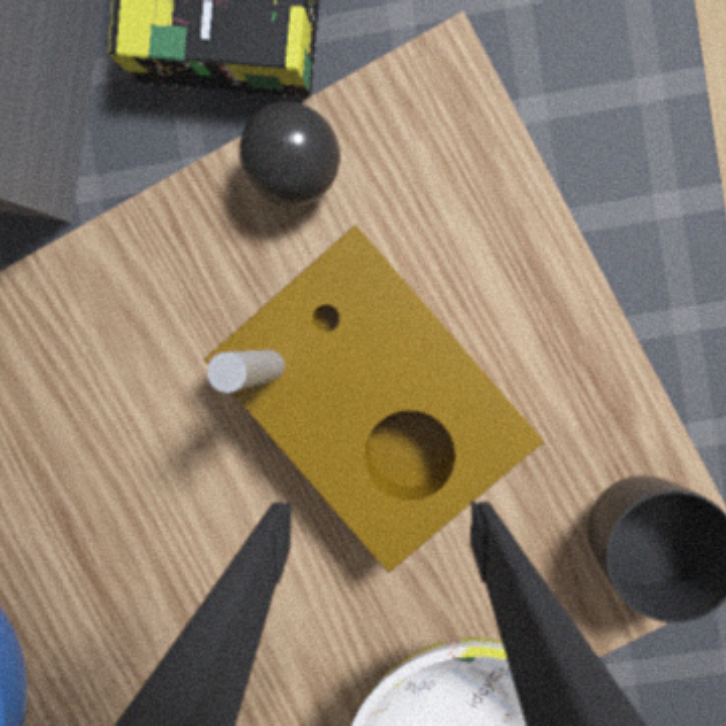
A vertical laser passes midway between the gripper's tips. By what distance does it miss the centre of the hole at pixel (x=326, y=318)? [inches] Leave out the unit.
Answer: 2
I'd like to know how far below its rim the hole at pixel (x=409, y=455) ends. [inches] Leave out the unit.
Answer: 1
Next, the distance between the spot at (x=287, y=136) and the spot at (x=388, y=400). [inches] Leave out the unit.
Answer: 4
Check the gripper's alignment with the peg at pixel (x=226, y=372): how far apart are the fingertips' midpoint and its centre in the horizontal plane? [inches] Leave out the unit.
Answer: 2
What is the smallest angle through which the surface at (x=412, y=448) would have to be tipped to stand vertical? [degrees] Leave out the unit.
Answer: 90
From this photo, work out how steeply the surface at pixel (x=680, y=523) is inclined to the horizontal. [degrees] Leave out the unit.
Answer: 0
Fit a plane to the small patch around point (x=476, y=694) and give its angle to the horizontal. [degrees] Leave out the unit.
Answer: 0
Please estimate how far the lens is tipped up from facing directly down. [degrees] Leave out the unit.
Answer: 6
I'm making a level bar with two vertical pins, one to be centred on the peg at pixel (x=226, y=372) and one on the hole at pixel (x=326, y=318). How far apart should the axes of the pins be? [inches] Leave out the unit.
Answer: 1
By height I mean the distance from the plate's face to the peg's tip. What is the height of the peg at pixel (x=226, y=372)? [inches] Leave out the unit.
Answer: 2
